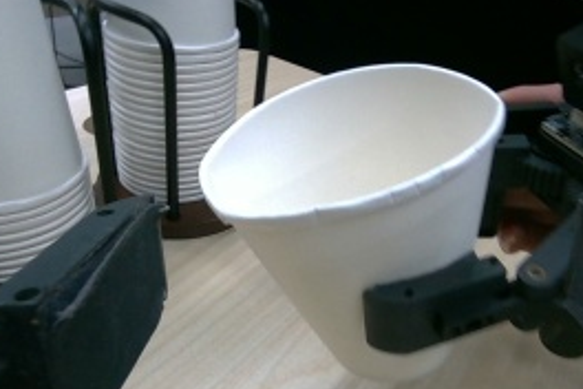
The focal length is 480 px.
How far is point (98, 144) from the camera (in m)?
0.226
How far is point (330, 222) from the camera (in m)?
0.120
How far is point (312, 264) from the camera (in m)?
0.130
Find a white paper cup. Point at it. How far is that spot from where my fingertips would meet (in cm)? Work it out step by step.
Where the fingertips would meet: pixel (370, 213), depth ≈ 11.4 cm
White paper cup: pixel (343, 175), depth ≈ 18.1 cm
Forward = object depth − fingertip depth = 18.1 − 11.4 = 6.7 cm
Right of the fingertips ≈ -0.4 cm
Down from the fingertips ≈ -1.0 cm
Distance = √(forward² + right² + down²) = √(6.7² + (-0.4)² + (-1.0)²) = 6.8 cm
